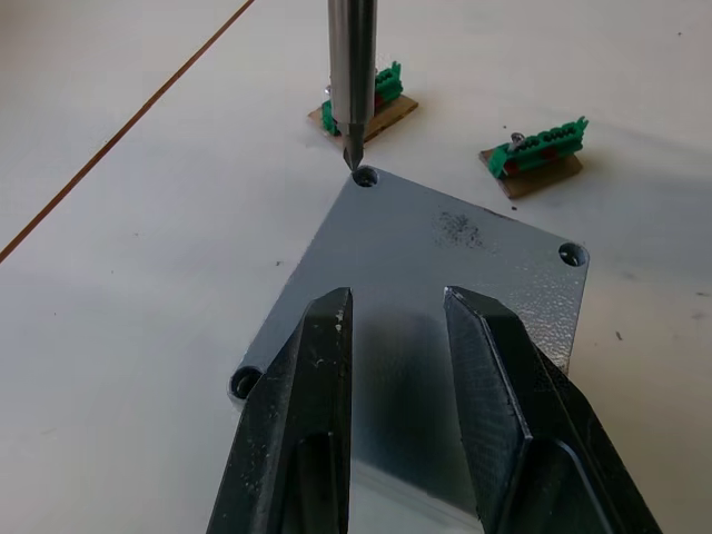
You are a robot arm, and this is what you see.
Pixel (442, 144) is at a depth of 8.4in.
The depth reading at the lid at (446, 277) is 4.5in.
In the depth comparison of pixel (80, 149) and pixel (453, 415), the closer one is pixel (453, 415).
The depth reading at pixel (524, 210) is 7.7in.
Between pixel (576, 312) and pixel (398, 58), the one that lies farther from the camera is pixel (398, 58).
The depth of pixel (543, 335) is 4.2in.
